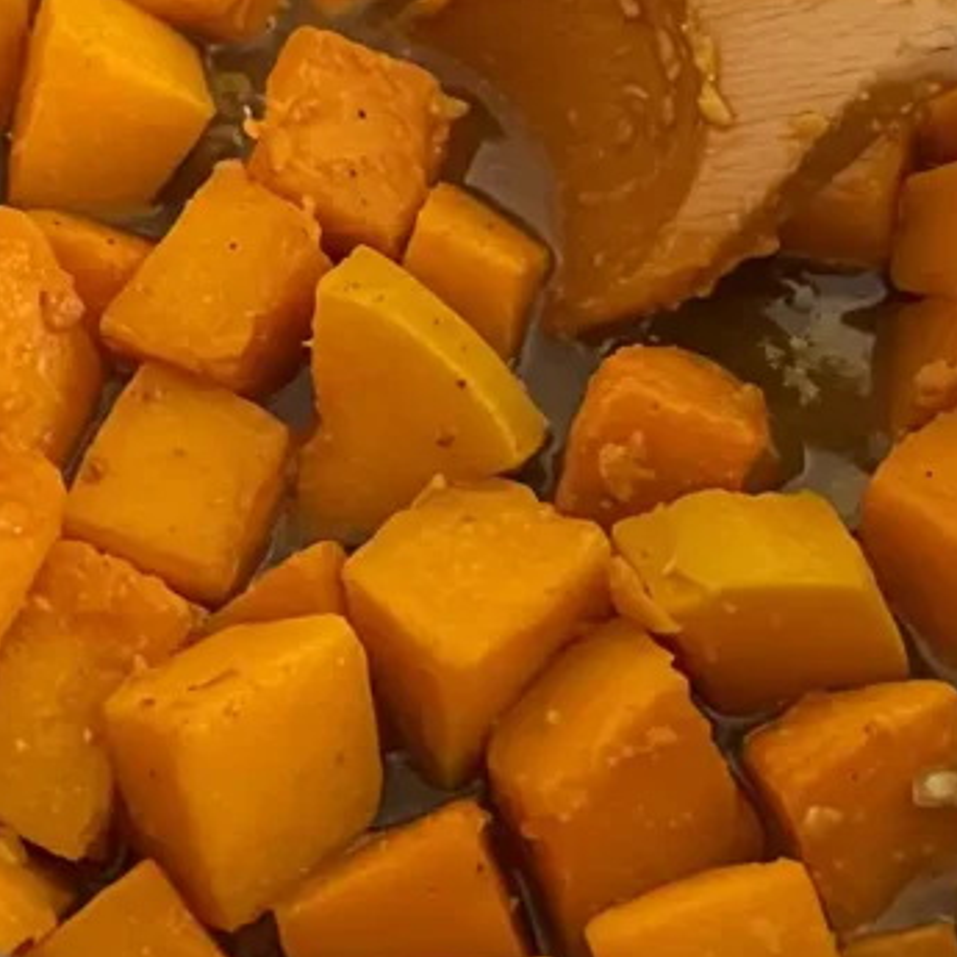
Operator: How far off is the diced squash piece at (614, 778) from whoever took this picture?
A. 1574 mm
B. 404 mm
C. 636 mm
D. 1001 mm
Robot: B.
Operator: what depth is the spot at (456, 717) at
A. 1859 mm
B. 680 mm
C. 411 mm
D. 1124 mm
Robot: C.
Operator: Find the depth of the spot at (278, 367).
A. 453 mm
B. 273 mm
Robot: A.
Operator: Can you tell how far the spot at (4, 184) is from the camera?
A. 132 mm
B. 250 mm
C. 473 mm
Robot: C.
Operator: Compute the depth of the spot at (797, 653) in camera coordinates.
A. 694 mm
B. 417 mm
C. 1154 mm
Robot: B.
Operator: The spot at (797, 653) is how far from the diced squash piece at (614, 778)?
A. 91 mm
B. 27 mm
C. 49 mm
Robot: B.
